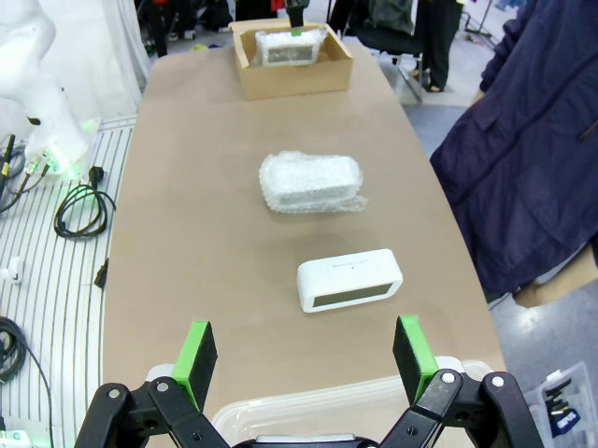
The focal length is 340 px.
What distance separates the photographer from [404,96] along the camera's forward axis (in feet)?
7.220

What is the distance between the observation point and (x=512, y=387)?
82 millimetres

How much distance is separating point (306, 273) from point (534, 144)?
45.2 cm

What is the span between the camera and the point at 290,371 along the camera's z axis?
0.428 meters

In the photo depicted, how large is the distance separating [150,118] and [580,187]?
2.762ft

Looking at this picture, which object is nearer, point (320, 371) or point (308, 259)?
point (320, 371)

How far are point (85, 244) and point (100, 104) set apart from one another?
4.994ft

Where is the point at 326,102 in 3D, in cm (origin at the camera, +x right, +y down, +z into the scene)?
(6.0, -28.6, 71.6)

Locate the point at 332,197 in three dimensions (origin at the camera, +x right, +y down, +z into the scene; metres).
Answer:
(0.051, -0.053, 0.530)

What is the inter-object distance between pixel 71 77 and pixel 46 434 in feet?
6.044

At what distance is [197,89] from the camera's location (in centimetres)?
72.8

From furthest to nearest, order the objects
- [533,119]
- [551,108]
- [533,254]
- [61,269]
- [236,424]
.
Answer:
[61,269], [533,254], [533,119], [551,108], [236,424]

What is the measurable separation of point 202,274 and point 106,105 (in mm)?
1819

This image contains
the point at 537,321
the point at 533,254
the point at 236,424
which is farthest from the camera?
the point at 537,321

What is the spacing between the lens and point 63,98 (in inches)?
25.34

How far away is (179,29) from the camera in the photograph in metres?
2.398

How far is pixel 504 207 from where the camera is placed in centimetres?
55.8

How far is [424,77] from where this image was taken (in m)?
2.298

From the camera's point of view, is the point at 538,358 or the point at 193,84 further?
the point at 538,358

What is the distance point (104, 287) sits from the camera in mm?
601

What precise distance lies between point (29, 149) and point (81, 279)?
40.1cm

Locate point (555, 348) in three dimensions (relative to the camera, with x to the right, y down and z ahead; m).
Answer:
(1.334, 0.612, 1.336)

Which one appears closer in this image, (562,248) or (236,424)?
(236,424)
